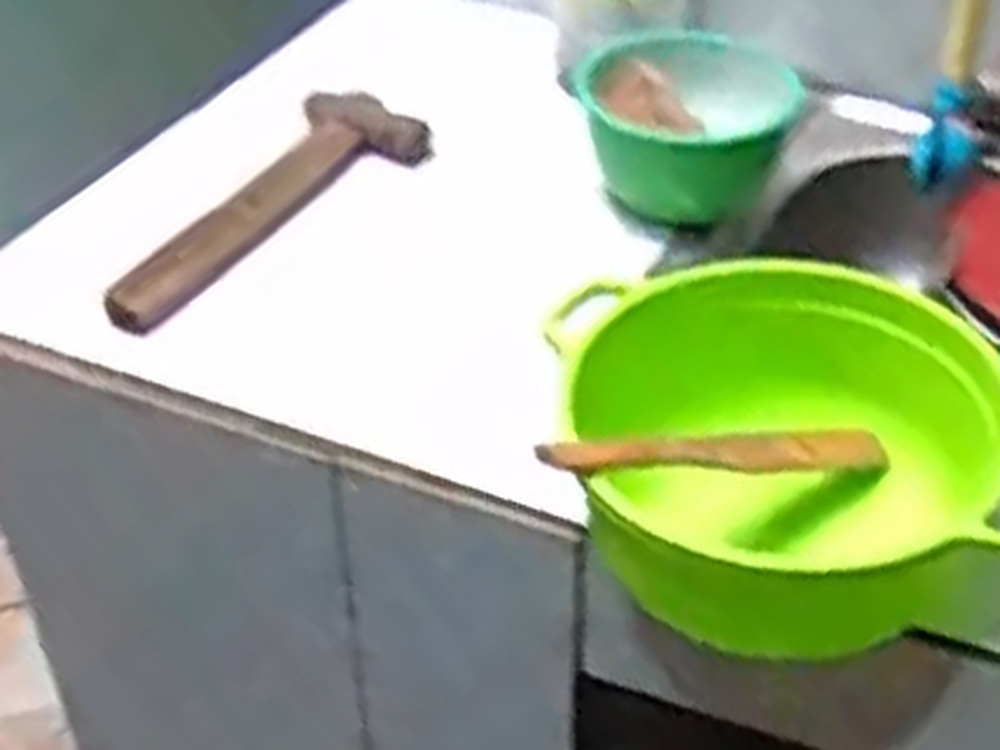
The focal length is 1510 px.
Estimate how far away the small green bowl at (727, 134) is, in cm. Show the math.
Opposite edges: (572, 93), (806, 93)
Physical size ≈ 15.0 cm
Size in pixels = 806 − 572 = 234 px
Distance from the camera = focal length × physical size / size in pixels = 1510 × 15.0 / 234 = 96.8 cm
